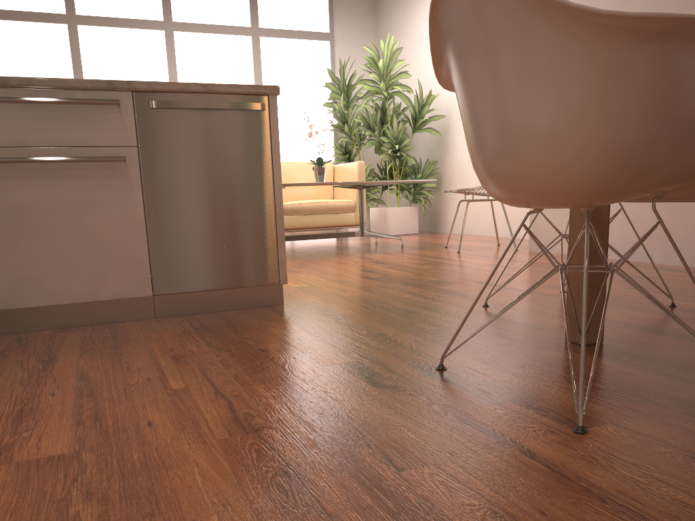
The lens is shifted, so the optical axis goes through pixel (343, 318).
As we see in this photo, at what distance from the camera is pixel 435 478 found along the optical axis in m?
0.96

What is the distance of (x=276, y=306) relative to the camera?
2552 mm

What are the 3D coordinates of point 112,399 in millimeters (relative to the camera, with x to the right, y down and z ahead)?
(-546, 192, 1416)

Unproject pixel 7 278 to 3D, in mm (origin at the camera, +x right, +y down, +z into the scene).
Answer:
(-1214, -145, 2165)

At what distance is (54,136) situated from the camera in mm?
2147

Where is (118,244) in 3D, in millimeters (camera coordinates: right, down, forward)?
(-858, -283, 2289)

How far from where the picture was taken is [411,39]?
7.04m

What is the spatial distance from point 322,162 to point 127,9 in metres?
3.53

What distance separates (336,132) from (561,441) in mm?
7284

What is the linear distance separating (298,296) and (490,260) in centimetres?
166

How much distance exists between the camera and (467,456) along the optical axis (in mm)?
1039

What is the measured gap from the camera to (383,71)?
631 cm

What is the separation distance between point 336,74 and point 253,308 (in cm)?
606

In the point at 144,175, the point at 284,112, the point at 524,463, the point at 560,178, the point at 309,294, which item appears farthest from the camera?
the point at 284,112

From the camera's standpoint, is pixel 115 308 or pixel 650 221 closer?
pixel 115 308

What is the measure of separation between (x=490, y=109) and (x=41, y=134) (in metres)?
1.67

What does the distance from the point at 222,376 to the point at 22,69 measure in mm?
6401

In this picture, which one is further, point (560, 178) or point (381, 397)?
point (381, 397)

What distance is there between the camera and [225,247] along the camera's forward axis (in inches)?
96.1

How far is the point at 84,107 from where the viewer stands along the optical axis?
7.11 ft

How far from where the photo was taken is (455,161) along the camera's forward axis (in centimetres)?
650

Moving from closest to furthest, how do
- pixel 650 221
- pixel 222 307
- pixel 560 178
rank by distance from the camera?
pixel 560 178, pixel 222 307, pixel 650 221

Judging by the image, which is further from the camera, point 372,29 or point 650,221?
point 372,29
